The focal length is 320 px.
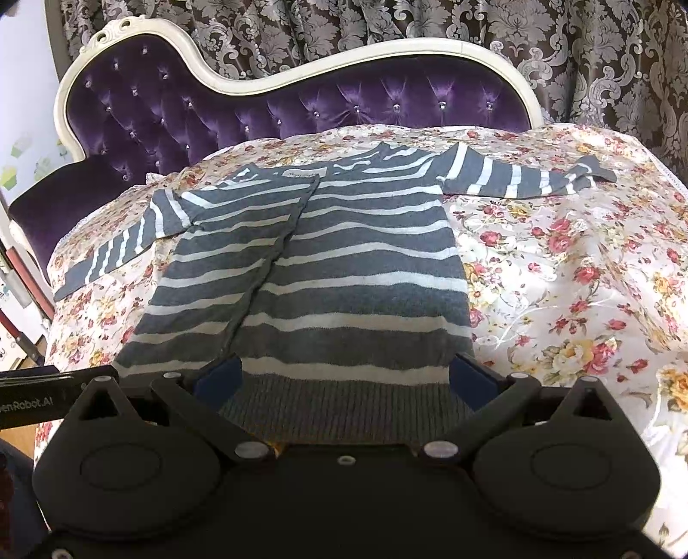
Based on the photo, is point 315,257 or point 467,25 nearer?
point 315,257

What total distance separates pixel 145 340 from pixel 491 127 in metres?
0.705

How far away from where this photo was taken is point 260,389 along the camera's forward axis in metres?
0.205

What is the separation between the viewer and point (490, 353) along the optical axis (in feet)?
0.703

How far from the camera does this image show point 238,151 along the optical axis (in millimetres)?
705

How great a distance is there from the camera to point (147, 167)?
0.759 metres

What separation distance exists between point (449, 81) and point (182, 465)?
713 millimetres

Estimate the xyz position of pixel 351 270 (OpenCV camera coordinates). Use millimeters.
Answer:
(3, -11, 273)

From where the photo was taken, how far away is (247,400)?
0.659ft

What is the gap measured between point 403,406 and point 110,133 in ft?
3.272

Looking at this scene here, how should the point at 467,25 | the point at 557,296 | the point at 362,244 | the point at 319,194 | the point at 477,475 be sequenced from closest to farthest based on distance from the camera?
the point at 477,475, the point at 557,296, the point at 362,244, the point at 319,194, the point at 467,25

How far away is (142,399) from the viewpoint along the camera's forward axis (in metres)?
0.073

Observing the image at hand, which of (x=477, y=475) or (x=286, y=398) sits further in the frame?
(x=286, y=398)

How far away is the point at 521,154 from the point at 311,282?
416 millimetres

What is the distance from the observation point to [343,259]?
0.286m

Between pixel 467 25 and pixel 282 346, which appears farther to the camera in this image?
pixel 467 25

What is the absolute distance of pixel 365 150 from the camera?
0.533 metres

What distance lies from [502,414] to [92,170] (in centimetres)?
102.2

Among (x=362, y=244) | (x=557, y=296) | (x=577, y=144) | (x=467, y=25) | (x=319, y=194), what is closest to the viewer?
(x=557, y=296)

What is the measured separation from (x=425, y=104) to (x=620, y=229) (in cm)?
47.1

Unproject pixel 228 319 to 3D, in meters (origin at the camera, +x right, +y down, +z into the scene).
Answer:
(-0.102, 0.031, 0.258)

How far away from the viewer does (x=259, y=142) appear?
27.83 inches

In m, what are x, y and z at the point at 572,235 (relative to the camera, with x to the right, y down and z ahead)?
(0.221, -0.047, 0.260)
